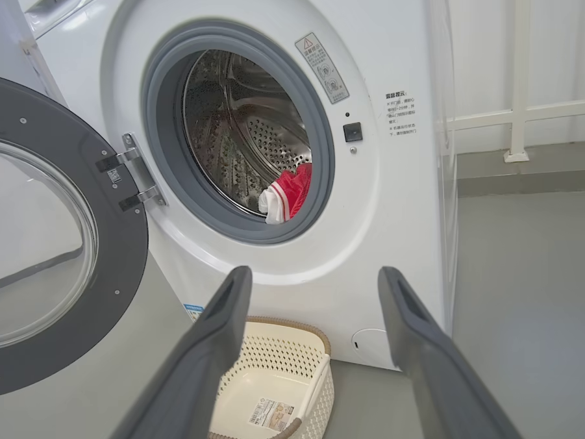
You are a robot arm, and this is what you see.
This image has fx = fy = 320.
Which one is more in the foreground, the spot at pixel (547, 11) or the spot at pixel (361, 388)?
spot at pixel (361, 388)
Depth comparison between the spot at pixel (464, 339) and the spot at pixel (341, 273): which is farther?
spot at pixel (464, 339)
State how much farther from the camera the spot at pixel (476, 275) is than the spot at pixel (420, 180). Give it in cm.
35.1
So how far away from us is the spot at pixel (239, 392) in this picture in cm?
62.6
